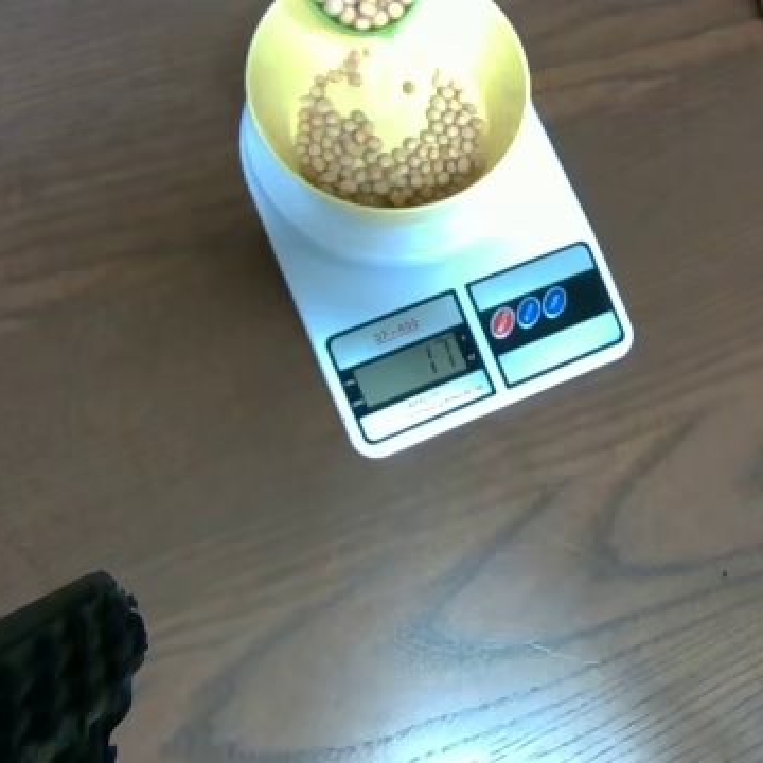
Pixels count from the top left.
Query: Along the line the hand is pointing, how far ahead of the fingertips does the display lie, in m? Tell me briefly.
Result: About 0.227m along the axis.
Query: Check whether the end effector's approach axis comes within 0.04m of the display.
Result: No.
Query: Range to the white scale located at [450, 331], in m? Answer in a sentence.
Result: Its depth is about 0.336m.
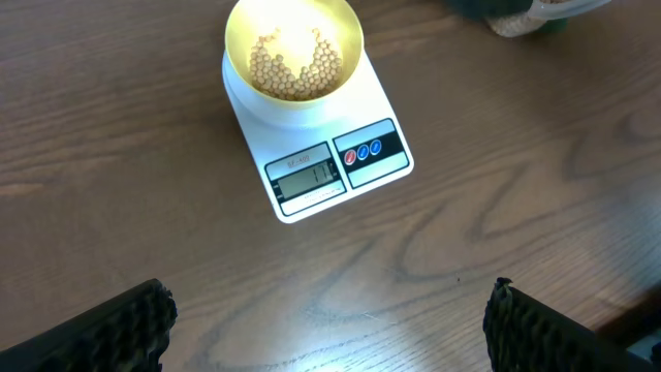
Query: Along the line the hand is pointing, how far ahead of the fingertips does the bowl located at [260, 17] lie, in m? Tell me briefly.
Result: About 0.281m along the axis.
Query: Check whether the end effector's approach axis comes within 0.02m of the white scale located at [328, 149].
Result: No.
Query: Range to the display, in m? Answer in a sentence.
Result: Its depth is about 0.329m.
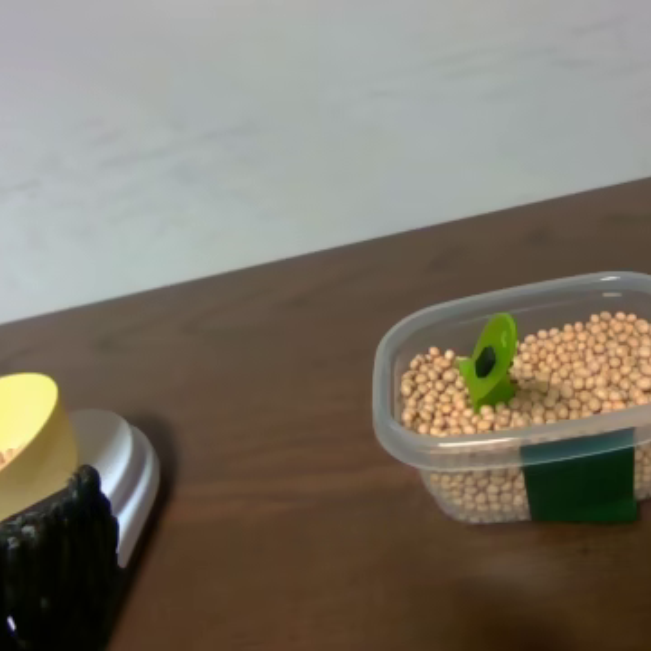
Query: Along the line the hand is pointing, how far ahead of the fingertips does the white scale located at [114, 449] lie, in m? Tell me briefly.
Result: About 0.215m along the axis.
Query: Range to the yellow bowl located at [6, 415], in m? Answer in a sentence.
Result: Its depth is about 0.357m.
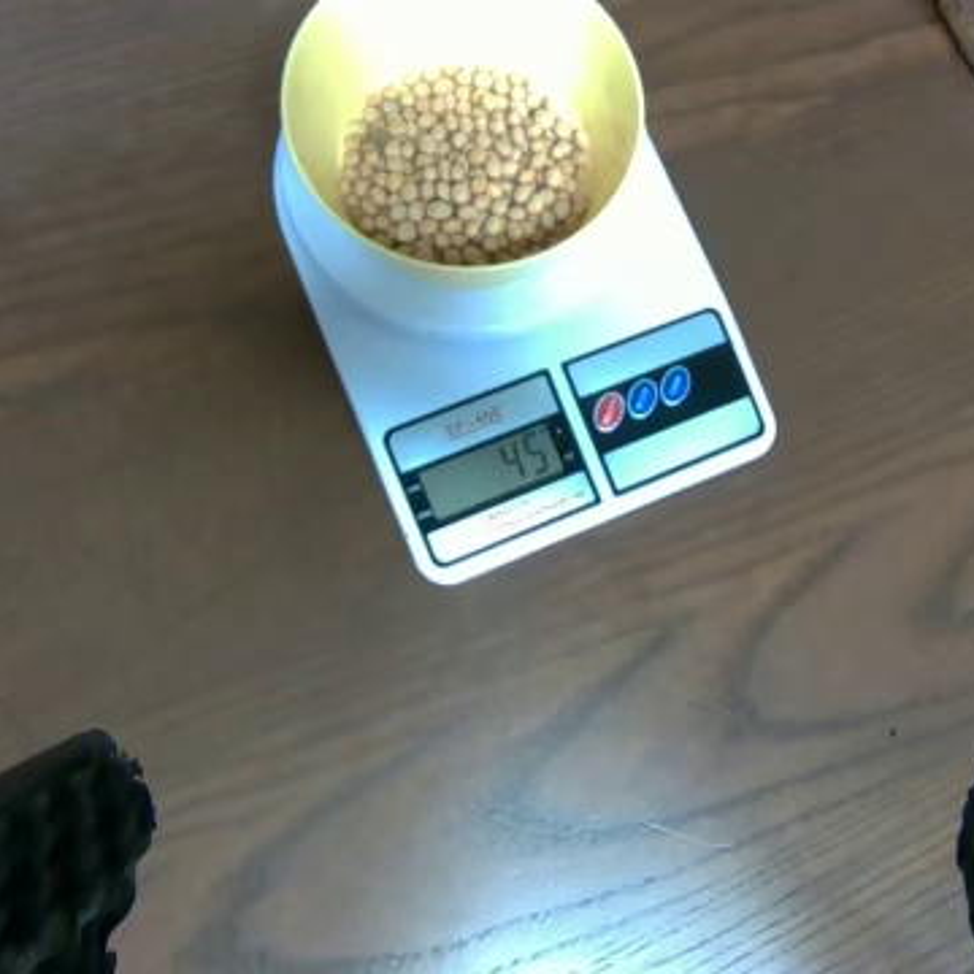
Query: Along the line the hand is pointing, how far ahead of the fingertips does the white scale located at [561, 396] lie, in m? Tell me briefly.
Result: About 0.246m along the axis.
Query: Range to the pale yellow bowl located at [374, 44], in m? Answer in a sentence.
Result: Its depth is about 0.312m.
